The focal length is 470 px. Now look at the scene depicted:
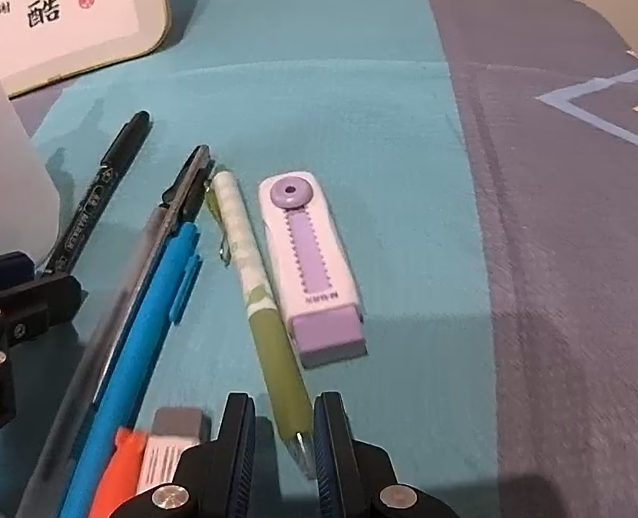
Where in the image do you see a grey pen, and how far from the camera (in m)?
[137,288], 0.161 m

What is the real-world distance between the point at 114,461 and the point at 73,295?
7.0 cm

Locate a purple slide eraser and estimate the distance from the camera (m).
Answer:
(309, 265), 0.151 m

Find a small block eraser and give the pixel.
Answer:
(168,450)

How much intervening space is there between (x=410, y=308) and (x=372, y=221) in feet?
0.136

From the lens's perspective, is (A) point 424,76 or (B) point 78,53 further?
(B) point 78,53

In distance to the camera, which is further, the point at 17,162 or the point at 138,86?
the point at 138,86

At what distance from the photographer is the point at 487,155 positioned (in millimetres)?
202

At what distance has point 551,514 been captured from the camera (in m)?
0.106

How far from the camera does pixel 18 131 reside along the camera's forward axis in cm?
16.5

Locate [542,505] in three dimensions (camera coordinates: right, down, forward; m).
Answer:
(0.064, 0.067, 0.108)

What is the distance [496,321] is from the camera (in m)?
0.149

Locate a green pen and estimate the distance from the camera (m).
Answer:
(259, 297), 0.153 m

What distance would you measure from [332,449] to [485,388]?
6.4cm

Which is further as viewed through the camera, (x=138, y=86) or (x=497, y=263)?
(x=138, y=86)

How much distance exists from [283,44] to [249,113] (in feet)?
0.276

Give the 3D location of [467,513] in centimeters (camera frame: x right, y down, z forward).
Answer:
(4.1, 6.8, 11.0)

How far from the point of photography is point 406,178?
19.5 cm

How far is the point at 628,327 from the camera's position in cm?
14.2

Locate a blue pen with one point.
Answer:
[145,342]

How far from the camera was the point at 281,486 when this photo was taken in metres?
0.119

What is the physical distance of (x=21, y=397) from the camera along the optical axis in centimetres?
14.0
